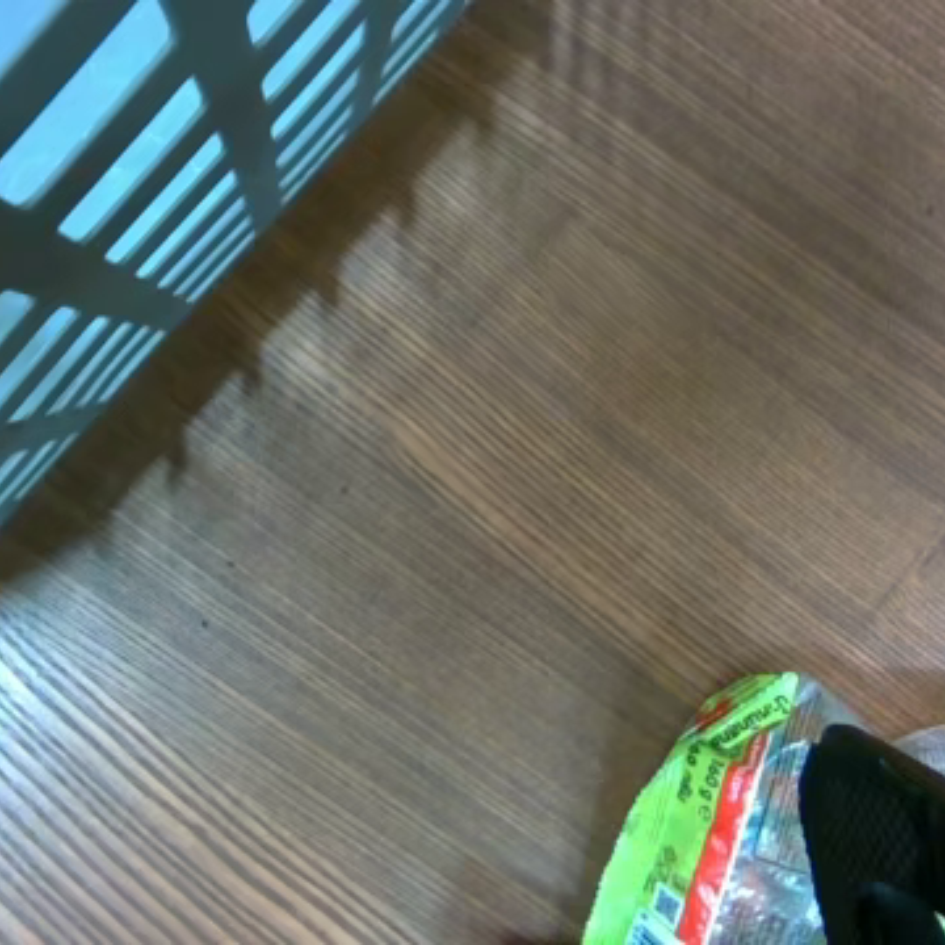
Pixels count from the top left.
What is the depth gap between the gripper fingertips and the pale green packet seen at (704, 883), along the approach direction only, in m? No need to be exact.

0.10 m.

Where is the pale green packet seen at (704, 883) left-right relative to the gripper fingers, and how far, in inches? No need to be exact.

4 in right.

